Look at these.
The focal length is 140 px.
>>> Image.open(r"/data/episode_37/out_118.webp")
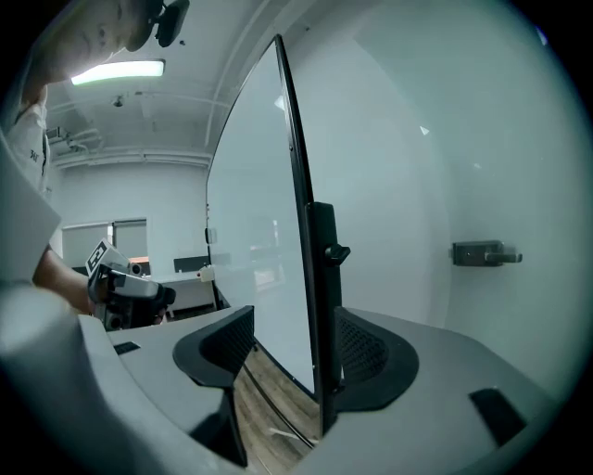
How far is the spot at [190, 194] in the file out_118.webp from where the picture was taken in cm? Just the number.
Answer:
233.2
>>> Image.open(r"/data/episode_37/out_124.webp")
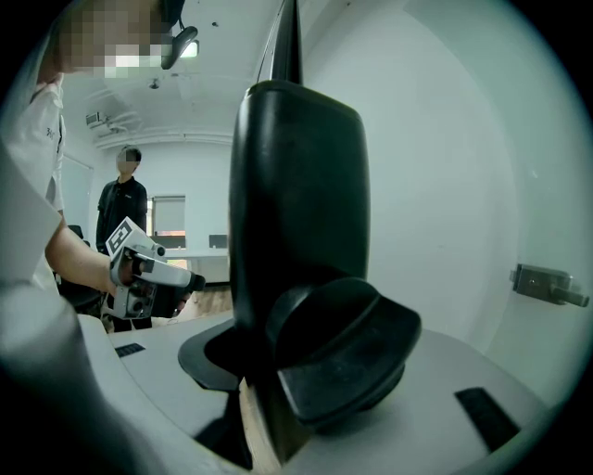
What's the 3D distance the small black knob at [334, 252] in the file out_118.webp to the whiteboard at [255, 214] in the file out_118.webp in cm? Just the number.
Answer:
21.5
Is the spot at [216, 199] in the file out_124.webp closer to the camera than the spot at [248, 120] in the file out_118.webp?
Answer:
No.
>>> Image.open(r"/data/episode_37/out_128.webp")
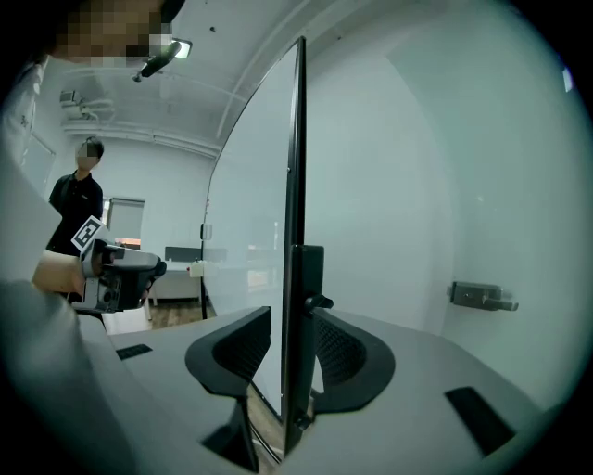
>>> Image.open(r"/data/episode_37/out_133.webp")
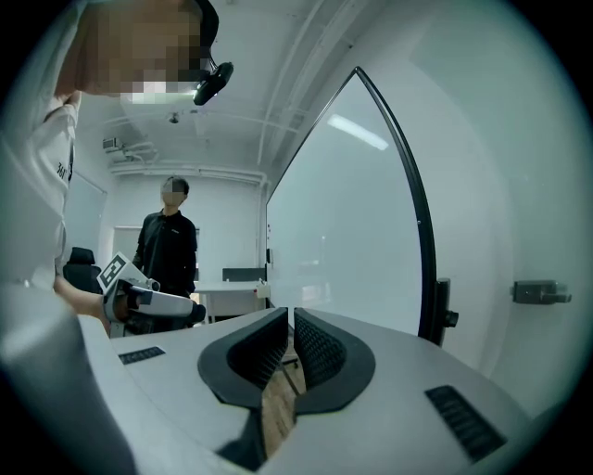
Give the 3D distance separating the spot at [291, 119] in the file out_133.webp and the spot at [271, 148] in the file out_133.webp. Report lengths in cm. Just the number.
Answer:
89.5
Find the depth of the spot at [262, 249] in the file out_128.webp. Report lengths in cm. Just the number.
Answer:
22.3
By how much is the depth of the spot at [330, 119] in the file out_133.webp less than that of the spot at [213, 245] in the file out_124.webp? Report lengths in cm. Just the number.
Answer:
205.5
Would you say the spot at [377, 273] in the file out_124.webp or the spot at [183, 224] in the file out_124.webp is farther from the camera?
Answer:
spot at [183, 224] in the file out_124.webp
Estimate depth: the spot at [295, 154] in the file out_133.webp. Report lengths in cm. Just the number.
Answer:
68.4
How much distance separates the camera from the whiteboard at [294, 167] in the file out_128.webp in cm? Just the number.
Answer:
16.0
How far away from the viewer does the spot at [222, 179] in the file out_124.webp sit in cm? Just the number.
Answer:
250.5
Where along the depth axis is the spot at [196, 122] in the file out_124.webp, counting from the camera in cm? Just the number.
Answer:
207.2
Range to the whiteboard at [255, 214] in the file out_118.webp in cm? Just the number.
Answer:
30.0
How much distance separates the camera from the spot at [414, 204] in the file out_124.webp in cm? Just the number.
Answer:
39.2
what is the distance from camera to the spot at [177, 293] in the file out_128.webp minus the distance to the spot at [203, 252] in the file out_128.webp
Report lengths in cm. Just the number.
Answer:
102.5
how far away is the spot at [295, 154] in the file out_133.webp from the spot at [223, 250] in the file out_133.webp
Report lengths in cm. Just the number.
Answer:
247.2
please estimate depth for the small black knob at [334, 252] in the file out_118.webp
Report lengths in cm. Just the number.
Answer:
13.9
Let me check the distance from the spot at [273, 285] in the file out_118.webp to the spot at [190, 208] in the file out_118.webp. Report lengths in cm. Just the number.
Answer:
295.3
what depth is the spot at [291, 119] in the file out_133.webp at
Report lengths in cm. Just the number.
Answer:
197.2
